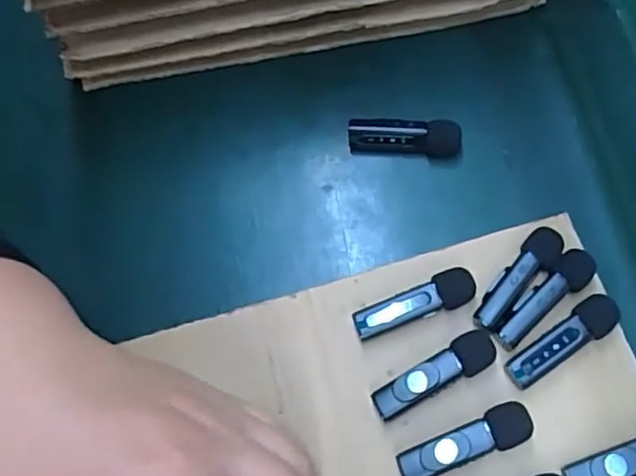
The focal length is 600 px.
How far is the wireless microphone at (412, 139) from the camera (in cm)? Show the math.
Edge pixels: (348, 138), (462, 140)
True size parallel to the image plane ~ 6.6 cm
Apparent size = sqrt((462 - 348)**2 + (140 - 138)**2) = 114 px
Depth = focal length * true size / apparent size = 600 * 6.6 / 114 = 34.7 cm
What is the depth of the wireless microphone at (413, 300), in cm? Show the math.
Edge pixels: (355, 329), (474, 280)
True size parallel to the image plane ~ 6.6 cm
Apparent size = sqrt((474 - 355)**2 + (329 - 280)**2) = 129 px
Depth = focal length * true size / apparent size = 600 * 6.6 / 129 = 30.7 cm
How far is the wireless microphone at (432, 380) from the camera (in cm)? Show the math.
Edge pixels: (374, 405), (493, 341)
True size parallel to the image plane ~ 6.6 cm
Apparent size = sqrt((493 - 374)**2 + (405 - 341)**2) = 135 px
Depth = focal length * true size / apparent size = 600 * 6.6 / 135 = 29.3 cm
